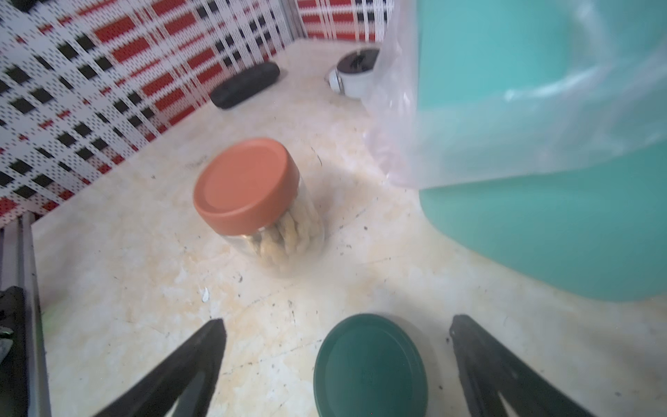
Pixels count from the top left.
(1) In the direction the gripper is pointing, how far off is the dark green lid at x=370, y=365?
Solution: approx. 4.3 cm
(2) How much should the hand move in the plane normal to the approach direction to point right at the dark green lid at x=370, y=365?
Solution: right by 2.4 cm, down by 8.8 cm
